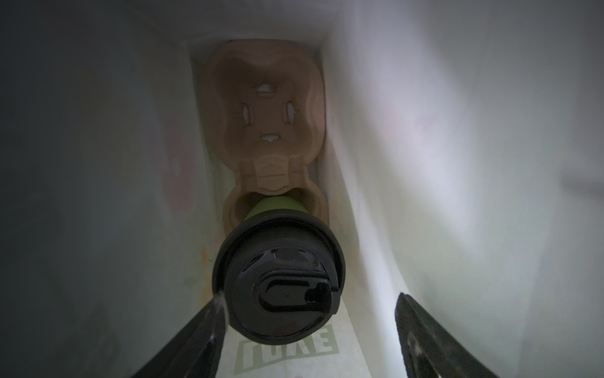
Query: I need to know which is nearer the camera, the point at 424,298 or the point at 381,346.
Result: The point at 381,346
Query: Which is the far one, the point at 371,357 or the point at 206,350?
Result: The point at 371,357
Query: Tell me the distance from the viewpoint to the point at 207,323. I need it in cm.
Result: 7.8cm
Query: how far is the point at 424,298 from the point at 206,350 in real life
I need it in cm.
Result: 10.3cm
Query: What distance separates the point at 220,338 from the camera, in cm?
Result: 9.0cm
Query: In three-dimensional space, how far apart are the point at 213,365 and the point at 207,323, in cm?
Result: 1.9cm
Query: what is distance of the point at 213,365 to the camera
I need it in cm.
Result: 8.3cm
